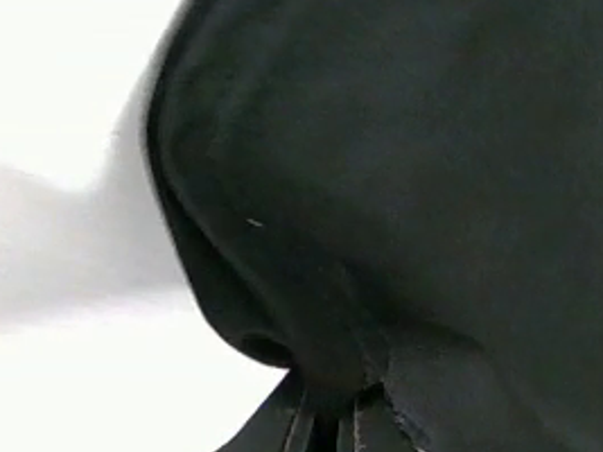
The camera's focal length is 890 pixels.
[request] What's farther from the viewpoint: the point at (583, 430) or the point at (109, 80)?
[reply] point at (583, 430)
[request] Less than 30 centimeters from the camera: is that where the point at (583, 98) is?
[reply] yep
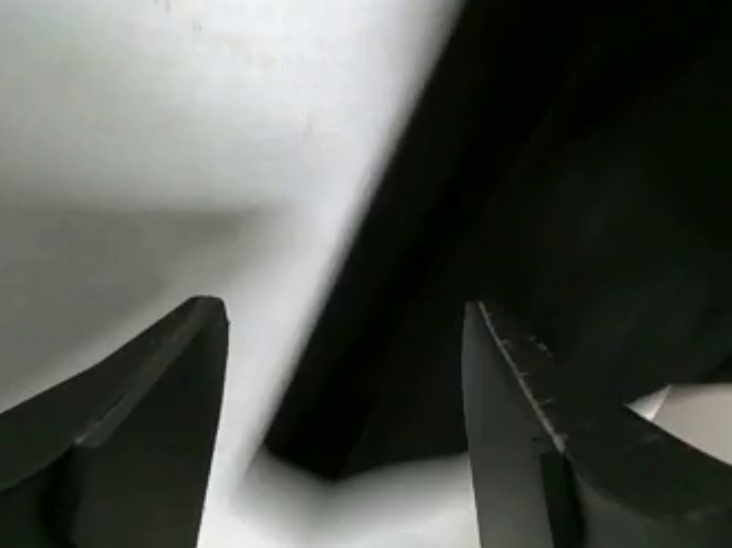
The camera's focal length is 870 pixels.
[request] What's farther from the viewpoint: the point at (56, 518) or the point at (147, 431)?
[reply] point at (147, 431)
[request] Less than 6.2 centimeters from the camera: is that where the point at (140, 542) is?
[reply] nope
